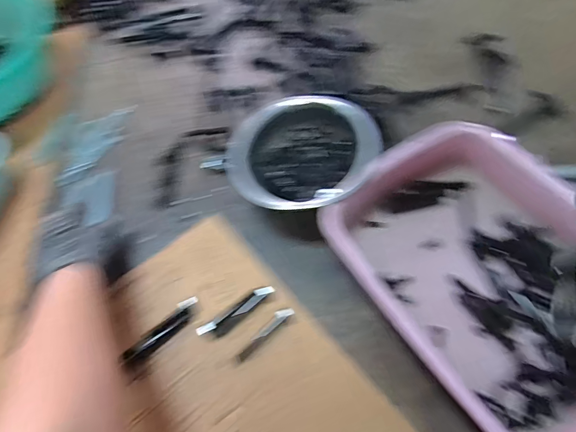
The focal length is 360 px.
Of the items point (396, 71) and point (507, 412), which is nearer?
point (507, 412)

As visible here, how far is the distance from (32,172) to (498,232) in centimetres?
66.4

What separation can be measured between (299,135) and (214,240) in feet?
0.635

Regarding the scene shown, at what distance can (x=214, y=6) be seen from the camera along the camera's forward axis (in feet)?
2.585

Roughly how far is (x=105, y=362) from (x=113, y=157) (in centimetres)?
36.9

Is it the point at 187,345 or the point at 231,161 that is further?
the point at 231,161

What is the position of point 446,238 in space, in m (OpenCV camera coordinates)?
(0.191, 0.027, 0.431)

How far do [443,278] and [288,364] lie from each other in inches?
7.87

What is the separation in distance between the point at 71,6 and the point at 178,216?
56.3cm

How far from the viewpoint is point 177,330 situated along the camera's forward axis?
1.331ft

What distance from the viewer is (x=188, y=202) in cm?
50.2

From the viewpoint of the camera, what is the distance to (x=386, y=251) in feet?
1.421

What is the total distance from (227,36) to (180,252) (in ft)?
1.563

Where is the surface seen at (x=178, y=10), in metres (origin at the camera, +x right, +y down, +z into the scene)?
(-0.240, -0.450, 0.785)

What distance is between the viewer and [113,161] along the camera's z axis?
554 mm

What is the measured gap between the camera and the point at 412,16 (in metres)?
0.680

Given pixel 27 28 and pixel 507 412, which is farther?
pixel 27 28

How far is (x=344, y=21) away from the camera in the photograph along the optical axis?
70.4cm

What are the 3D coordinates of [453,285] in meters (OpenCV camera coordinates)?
(0.188, 0.079, 0.405)

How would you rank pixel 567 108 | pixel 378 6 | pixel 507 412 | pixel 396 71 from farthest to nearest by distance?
1. pixel 378 6
2. pixel 396 71
3. pixel 567 108
4. pixel 507 412

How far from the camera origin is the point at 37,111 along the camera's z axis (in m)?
0.609

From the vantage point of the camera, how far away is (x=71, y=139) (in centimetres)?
58.4

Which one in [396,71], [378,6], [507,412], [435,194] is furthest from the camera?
[378,6]
